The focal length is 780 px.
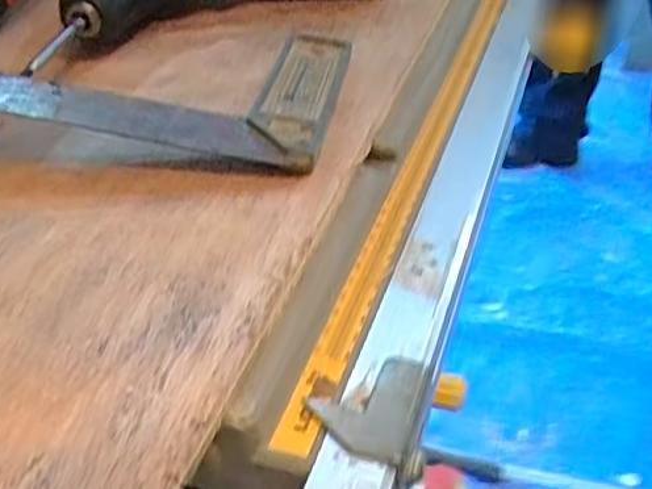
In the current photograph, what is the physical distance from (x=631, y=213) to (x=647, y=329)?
1.633 ft

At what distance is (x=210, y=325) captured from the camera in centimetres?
25.1

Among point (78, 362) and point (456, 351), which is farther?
point (456, 351)

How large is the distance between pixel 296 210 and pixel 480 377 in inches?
46.36

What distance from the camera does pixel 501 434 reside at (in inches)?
51.77

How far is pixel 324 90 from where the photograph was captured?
1.218 feet

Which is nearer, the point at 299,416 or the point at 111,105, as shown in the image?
the point at 299,416

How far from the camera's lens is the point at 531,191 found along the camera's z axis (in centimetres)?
206.3

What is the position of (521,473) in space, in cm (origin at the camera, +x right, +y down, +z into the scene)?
(31.2, 36.7, 125.8)

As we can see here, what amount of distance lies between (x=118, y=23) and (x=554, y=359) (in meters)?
1.256

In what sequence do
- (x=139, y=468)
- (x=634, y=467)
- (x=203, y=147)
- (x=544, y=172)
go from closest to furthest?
(x=139, y=468), (x=203, y=147), (x=634, y=467), (x=544, y=172)

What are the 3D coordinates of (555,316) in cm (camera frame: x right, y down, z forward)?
(46.7, 14.6, 160.4)

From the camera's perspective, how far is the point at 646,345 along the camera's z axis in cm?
155.3

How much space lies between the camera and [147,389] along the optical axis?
9.05 inches

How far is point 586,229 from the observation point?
1923mm

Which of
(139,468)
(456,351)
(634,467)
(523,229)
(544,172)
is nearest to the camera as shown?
(139,468)

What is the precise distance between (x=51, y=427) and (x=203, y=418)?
0.143 ft

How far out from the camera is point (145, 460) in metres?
0.208

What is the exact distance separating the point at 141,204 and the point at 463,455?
1.032m

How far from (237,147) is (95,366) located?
11.8 cm

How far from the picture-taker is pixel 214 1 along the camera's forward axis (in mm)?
492

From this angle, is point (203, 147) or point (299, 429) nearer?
point (299, 429)

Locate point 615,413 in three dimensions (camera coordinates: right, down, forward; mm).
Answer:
(504, 294, 1374)
